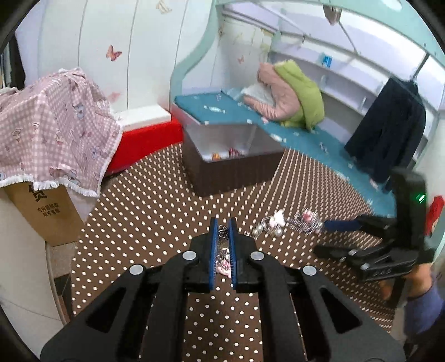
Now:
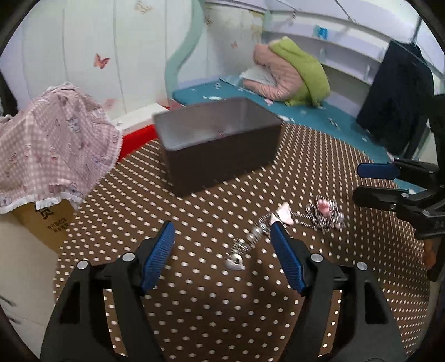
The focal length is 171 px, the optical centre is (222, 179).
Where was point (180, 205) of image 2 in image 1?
[200, 203]
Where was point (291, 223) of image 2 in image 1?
[283, 225]
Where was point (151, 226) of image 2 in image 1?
[177, 218]
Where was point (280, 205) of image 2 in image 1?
[276, 211]
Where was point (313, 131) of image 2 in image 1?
[305, 157]
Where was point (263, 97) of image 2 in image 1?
[260, 115]
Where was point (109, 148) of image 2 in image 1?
[108, 142]
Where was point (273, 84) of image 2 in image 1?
[271, 104]
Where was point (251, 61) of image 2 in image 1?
[254, 78]
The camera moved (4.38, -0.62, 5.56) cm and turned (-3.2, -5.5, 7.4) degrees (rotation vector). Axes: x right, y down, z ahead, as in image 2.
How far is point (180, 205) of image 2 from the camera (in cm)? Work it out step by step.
Same point in image 1: (200, 203)
Lens distortion: small
Without the rotation = (200, 203) rotated by (3.2, 5.5, -7.4) degrees = (219, 195)
Disparity in x = 219 - 180 = 39 px
Pixels from centre = 219 - 222 = -3 px
Depth = (focal length * move right - pixels from centre * move ahead) / disparity = (171 * 4.38 - (-3) * 5.56) / 39 = (748.98 - (-16.68)) / 39 = 765.66 / 39 = 19.6 cm
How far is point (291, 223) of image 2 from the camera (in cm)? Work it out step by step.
Same point in image 1: (283, 225)
Lens distortion: too large to triangulate
Depth by eye ~ 16.7 cm
